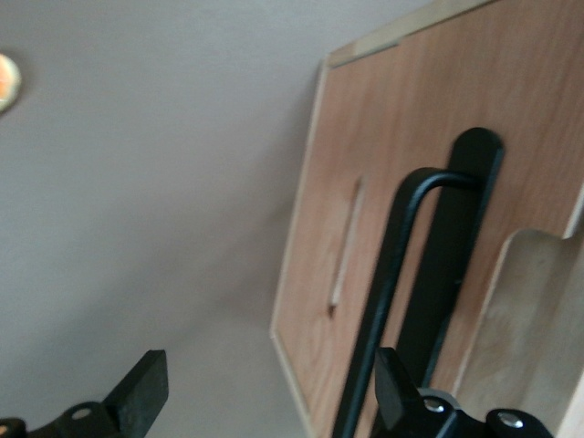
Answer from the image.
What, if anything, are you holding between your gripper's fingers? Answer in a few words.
Nothing
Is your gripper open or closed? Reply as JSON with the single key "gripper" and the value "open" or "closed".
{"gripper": "open"}
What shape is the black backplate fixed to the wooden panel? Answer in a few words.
Long strip with a rounded end
Distance of pixel x=212, y=348 relative to the slim groove at pixel x=347, y=241 (centimeters)?
25.5
